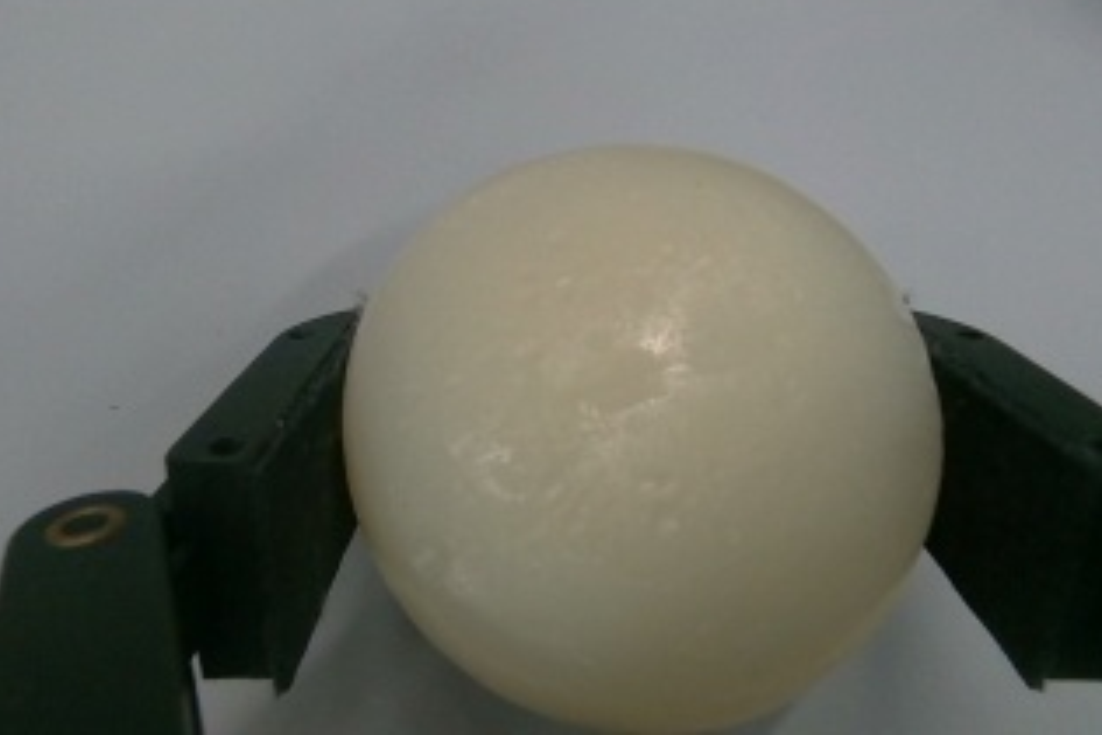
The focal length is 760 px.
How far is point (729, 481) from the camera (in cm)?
6.7
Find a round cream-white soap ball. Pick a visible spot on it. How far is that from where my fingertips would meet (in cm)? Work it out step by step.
Where the fingertips would meet: pixel (607, 365), depth: about 11.4 cm
Round cream-white soap ball: pixel (641, 400), depth: about 7.0 cm
Ahead = object depth - fingertip depth = 7.0 - 11.4 = -4.4 cm
Right of the fingertips: about -0.1 cm
Down from the fingertips: about 0.0 cm
Straight-line distance = sqrt(ahead^2 + right^2 + down^2) = sqrt((-4.4)^2 + (-0.1)^2 + 0.0^2) = 4.4 cm
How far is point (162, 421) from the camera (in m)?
0.114
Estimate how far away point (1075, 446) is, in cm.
6.8
